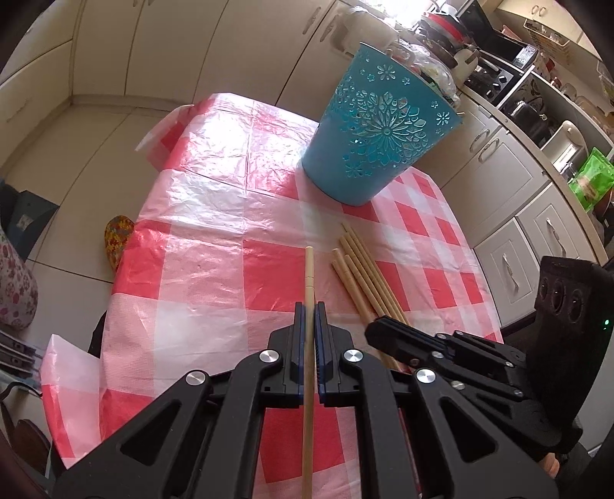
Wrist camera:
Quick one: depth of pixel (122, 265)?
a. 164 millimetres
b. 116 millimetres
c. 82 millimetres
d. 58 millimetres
b

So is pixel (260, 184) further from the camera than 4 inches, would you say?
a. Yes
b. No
a

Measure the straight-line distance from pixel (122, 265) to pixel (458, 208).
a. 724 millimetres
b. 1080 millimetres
b

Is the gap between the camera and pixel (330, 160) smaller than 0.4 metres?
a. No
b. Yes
b

